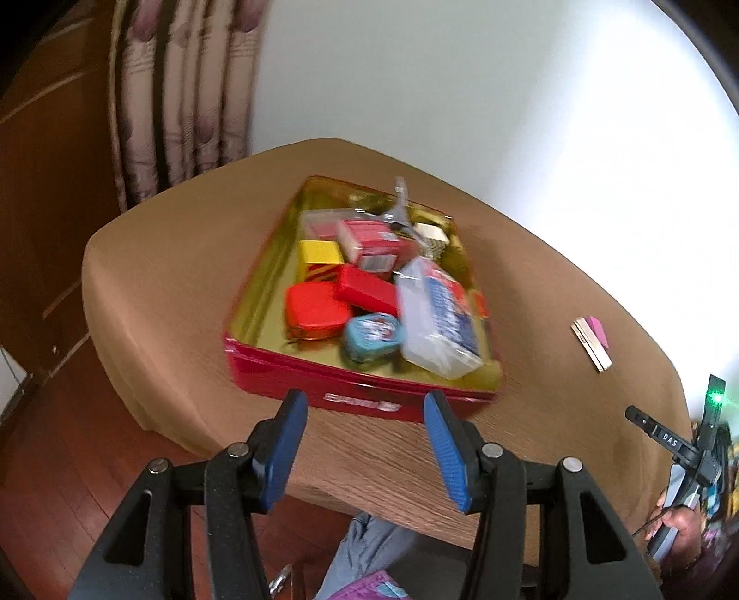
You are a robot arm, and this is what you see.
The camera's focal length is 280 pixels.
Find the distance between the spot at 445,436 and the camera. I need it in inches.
I'd estimate 3.3 in.
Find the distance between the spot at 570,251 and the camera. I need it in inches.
I'd estimate 20.0 in.
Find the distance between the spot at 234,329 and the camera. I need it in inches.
I'd estimate 6.2 in.
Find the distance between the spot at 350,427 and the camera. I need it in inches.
I'd estimate 7.3 in.
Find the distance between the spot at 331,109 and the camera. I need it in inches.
I'd estimate 22.6 in.
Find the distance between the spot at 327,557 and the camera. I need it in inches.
I'd estimate 20.5 in.
